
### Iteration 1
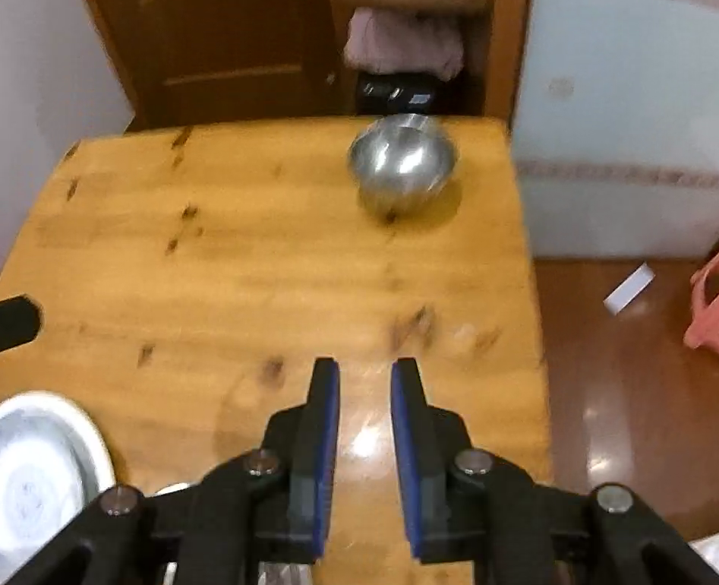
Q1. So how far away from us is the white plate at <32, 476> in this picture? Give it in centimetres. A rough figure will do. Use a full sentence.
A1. The scene depth at the white plate at <32, 476> is 35 cm.


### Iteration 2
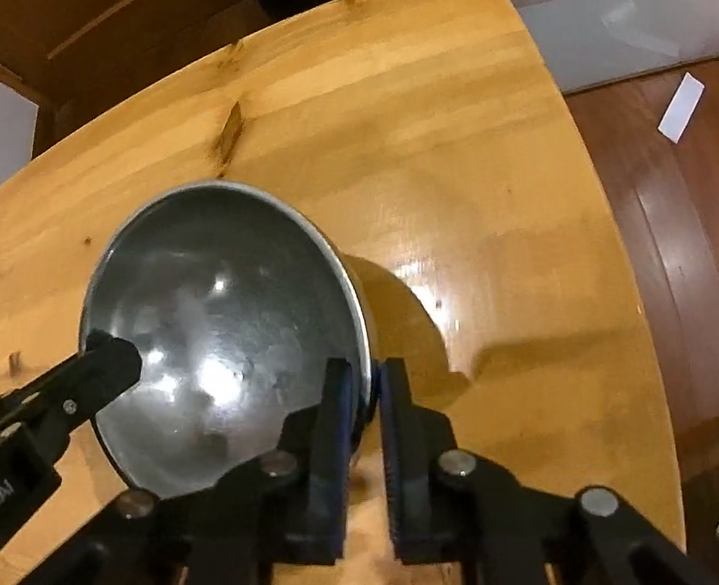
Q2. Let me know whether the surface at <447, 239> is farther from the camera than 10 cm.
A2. yes


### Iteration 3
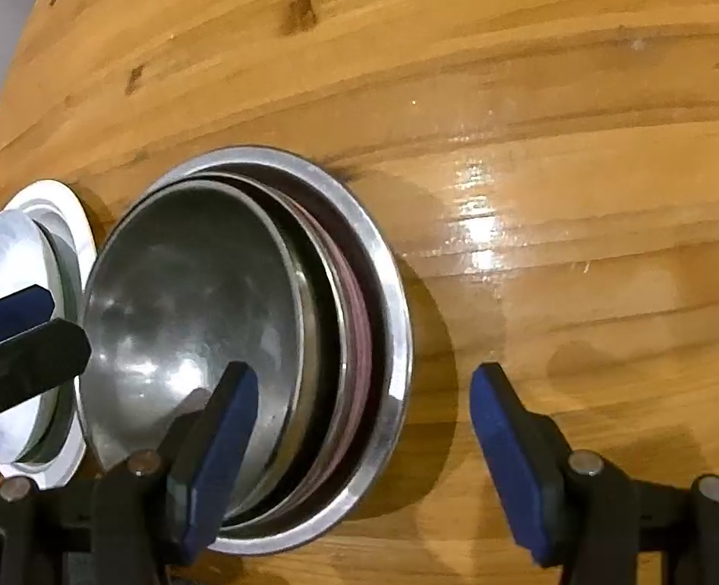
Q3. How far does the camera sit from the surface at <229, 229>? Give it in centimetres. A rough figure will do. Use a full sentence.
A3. In camera coordinates, the surface at <229, 229> has a depth of 14 cm.

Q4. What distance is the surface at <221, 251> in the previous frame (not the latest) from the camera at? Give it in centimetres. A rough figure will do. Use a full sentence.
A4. The surface at <221, 251> in the previous frame (not the latest) lies at roughly 16 cm from the camera.

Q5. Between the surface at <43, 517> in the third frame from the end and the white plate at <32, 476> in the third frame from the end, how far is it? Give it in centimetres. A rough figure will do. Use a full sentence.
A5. The Euclidean distance from the white plate at <32, 476> in the third frame from the end to the surface at <43, 517> in the third frame from the end measures 4 cm.

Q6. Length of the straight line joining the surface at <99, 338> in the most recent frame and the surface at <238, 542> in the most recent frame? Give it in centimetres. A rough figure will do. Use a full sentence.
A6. The distance separating the surface at <99, 338> in the most recent frame and the surface at <238, 542> in the most recent frame is roughly 9 cm.

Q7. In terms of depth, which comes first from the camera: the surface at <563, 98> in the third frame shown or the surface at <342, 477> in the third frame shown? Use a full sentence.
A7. Between the surface at <563, 98> in the third frame shown and the surface at <342, 477> in the third frame shown, the one closer to the camera is the surface at <342, 477> in the third frame shown.

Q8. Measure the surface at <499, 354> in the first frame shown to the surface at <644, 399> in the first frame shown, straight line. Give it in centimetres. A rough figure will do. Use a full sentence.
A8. The 3D distance between the surface at <499, 354> in the first frame shown and the surface at <644, 399> in the first frame shown comes to 87 cm.

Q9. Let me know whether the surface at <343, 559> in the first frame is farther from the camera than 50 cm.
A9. no

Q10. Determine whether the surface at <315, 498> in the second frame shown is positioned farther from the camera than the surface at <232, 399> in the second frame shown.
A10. no

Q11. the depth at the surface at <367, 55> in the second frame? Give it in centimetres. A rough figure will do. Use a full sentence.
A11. The z-distance from the camera to the surface at <367, 55> in the second frame is 22 cm.

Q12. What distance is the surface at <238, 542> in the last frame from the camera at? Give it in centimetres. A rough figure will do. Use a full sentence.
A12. Along the camera's viewing axis, the surface at <238, 542> in the last frame is 14 cm out.

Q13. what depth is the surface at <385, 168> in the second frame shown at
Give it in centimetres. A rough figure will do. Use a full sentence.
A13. The camera sees the surface at <385, 168> in the second frame shown at a depth of 21 cm.

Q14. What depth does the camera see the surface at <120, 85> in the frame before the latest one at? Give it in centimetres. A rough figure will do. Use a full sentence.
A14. The z-distance from the camera to the surface at <120, 85> in the frame before the latest one is 119 cm.

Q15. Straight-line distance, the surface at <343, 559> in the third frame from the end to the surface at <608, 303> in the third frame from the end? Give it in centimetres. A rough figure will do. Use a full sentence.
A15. The segment joining the surface at <343, 559> in the third frame from the end and the surface at <608, 303> in the third frame from the end has a length of 108 cm.

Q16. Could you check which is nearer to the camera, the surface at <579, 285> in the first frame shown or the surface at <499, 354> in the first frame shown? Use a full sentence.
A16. The surface at <579, 285> in the first frame shown and the surface at <499, 354> in the first frame shown differ in depth, and the closer of them is the surface at <499, 354> in the first frame shown.

